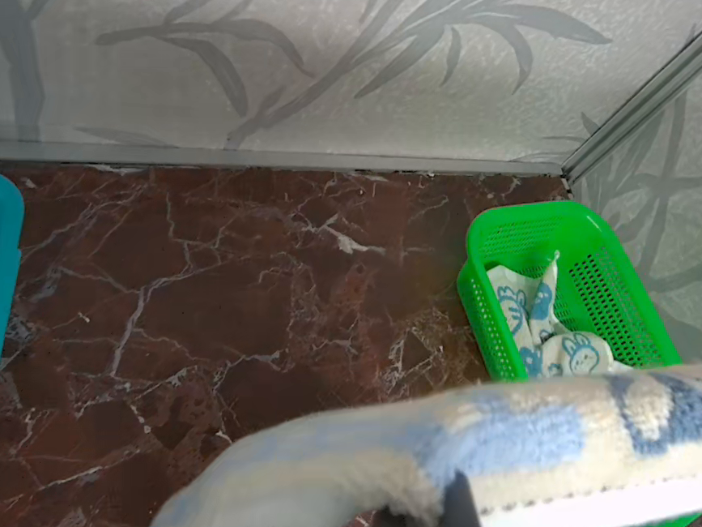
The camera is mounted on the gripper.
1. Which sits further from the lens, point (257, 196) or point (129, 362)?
Point (257, 196).
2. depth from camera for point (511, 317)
70.4 cm.
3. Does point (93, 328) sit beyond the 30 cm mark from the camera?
Yes.
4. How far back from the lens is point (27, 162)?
59.5 cm.
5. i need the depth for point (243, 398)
57.0 cm.
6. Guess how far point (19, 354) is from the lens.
52.3 cm.
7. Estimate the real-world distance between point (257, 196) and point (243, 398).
21.9 cm.
